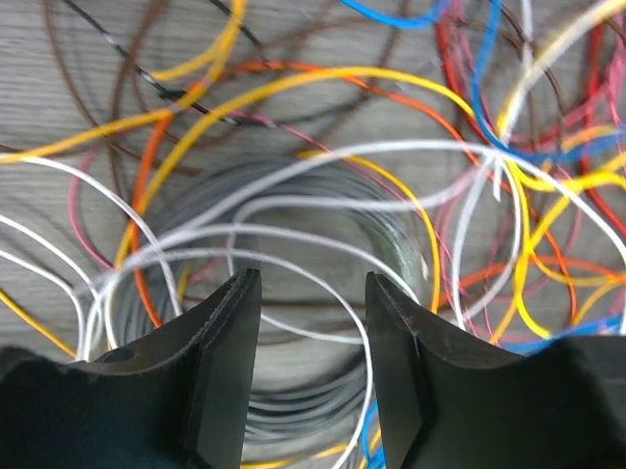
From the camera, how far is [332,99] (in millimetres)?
139

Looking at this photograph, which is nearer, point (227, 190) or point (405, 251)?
point (227, 190)

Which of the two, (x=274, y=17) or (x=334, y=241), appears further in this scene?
(x=334, y=241)

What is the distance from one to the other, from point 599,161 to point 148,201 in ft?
0.588

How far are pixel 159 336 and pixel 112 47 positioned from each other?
0.089 meters

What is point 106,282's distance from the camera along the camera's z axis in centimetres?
13.6

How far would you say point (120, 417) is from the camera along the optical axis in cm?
4.9

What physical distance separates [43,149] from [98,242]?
33mm

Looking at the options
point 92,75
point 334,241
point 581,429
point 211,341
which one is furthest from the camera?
point 334,241

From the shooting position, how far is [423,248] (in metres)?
0.165

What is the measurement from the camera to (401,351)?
0.083 metres

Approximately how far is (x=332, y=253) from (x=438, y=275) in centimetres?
4.8

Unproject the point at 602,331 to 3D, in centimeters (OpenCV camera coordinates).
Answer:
(14.5, 4.8, 19.9)

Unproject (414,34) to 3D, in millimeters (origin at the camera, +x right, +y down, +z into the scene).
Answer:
(35, -68, 138)

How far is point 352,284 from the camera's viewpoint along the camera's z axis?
165mm

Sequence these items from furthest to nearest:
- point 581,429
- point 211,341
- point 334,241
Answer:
1. point 334,241
2. point 211,341
3. point 581,429

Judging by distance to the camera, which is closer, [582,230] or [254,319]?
[254,319]

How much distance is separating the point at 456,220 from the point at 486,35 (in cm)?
6.8

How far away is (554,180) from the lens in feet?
0.504

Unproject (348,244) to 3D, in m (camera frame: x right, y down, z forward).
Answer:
(0.014, 0.004, 0.158)

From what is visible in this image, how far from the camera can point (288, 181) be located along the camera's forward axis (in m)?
0.145

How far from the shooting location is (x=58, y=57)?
11.9 cm

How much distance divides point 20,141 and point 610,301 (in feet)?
0.837
